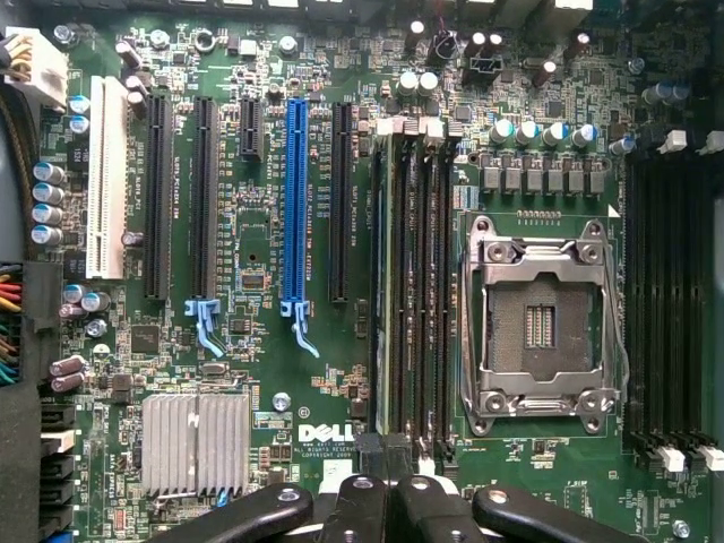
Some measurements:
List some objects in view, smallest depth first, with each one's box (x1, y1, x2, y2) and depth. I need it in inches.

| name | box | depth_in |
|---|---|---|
| white PCI slot | [86, 76, 128, 279] | 7.4 |
| cylindrical capacitor | [31, 225, 62, 247] | 7.5 |
| cylindrical capacitor | [32, 182, 64, 205] | 7.5 |
| cylindrical capacitor | [32, 204, 63, 226] | 7.5 |
| cylindrical capacitor | [33, 162, 66, 184] | 7.5 |
| cylindrical capacitor | [80, 292, 111, 312] | 7.5 |
| cylindrical capacitor | [51, 372, 85, 393] | 7.5 |
| cylindrical capacitor | [49, 355, 86, 377] | 7.6 |
| black RAM slot | [143, 96, 173, 301] | 7.6 |
| blue expansion slot | [281, 100, 319, 357] | 7.7 |
| black RAM slot | [190, 97, 218, 299] | 7.7 |
| cylindrical capacitor | [115, 41, 143, 70] | 7.8 |
| cylindrical capacitor | [404, 20, 424, 52] | 7.9 |
| black RAM slot | [329, 103, 352, 303] | 8.0 |
| cylindrical capacitor | [396, 71, 419, 96] | 8.0 |
| cylindrical capacitor | [417, 72, 439, 97] | 8.0 |
| cylindrical capacitor | [489, 119, 514, 144] | 8.2 |
| cylindrical capacitor | [516, 120, 538, 146] | 8.2 |
| cylindrical capacitor | [571, 124, 597, 148] | 8.3 |
| cylindrical capacitor | [641, 81, 673, 105] | 8.4 |

